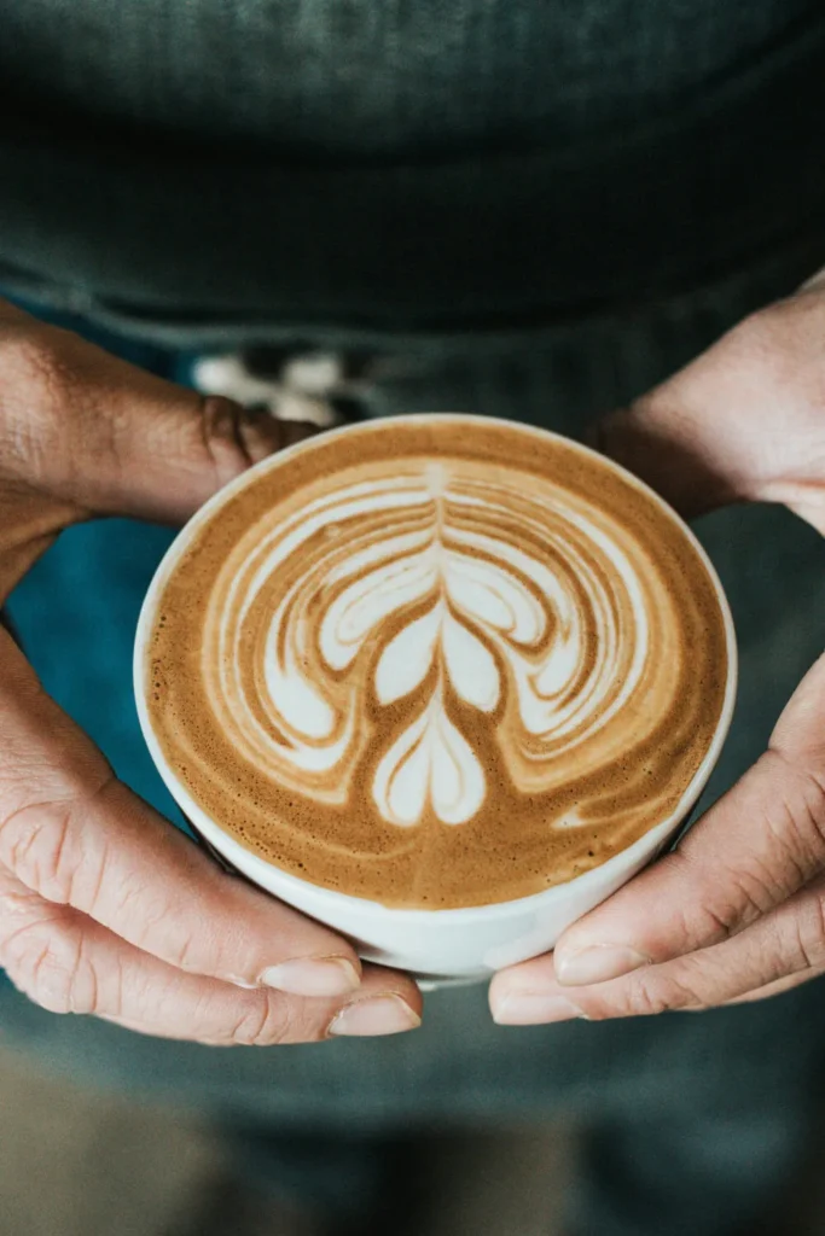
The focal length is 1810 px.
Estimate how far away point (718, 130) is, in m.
0.438
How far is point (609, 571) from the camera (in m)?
0.340
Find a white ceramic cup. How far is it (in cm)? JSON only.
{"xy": [431, 932], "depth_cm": 29.9}
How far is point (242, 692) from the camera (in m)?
0.322
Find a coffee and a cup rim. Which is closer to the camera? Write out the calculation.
Coffee: at (435, 664), depth ≈ 32.7 cm
Cup rim: at (375, 907), depth ≈ 29.6 cm
Depths: 29.6 < 32.7
Answer: cup rim
